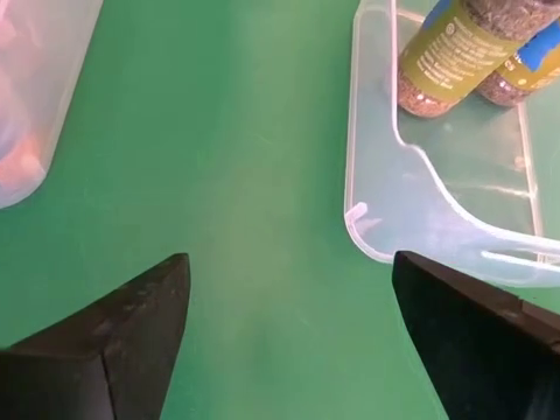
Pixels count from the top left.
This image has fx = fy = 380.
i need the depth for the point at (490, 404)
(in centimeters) 7.2 centimeters
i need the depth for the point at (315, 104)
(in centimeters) 22.6 centimeters
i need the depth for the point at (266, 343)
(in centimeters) 17.6 centimeters
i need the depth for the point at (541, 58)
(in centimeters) 21.8 centimeters
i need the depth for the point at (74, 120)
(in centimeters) 18.4 centimeters
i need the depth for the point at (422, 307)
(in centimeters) 9.3 centimeters
